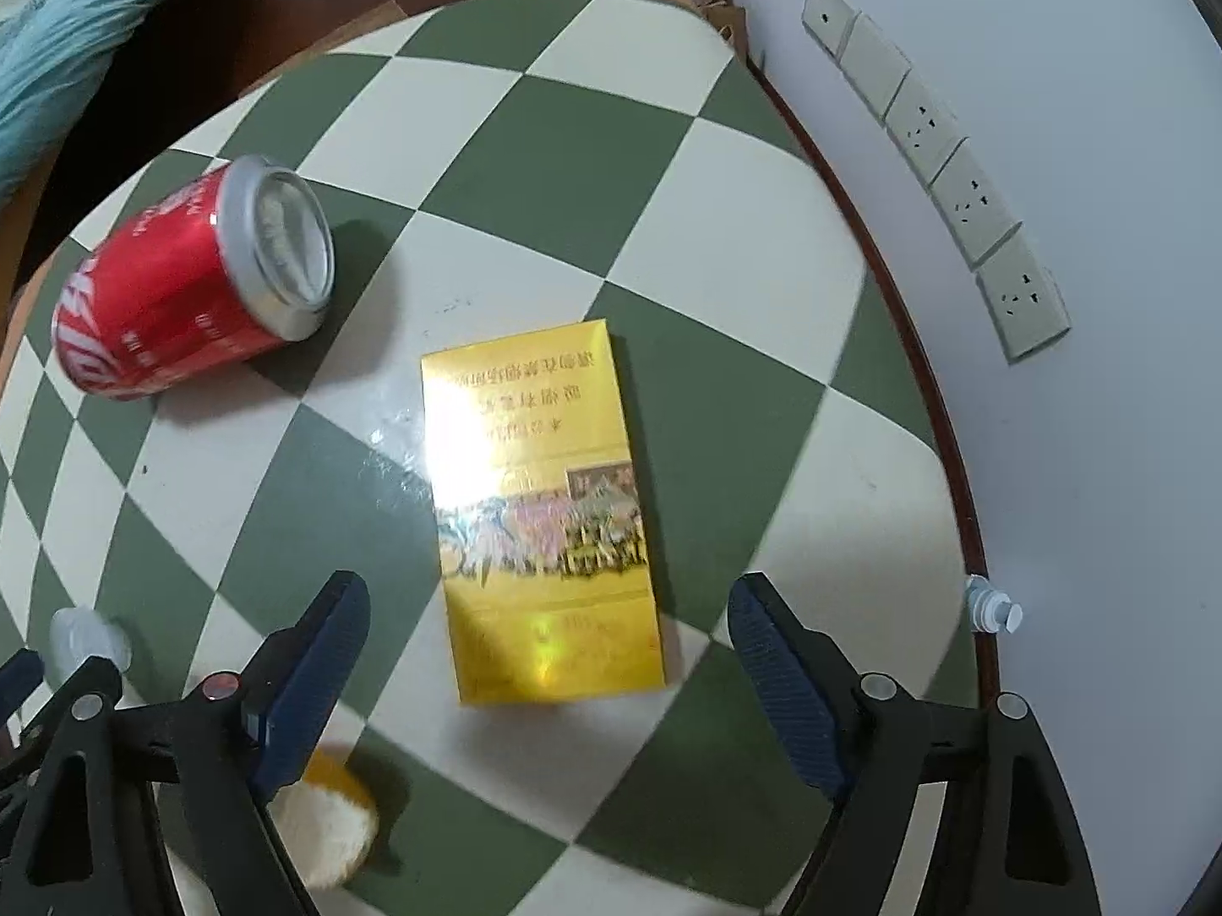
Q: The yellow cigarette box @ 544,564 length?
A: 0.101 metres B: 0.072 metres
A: A: 0.101 metres
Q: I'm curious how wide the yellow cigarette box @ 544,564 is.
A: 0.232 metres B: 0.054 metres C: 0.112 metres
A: B: 0.054 metres
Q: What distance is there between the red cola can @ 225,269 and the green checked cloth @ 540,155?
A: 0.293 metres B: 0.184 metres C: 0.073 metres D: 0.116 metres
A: D: 0.116 metres
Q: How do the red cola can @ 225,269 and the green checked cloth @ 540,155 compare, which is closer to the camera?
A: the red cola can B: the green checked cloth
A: A: the red cola can
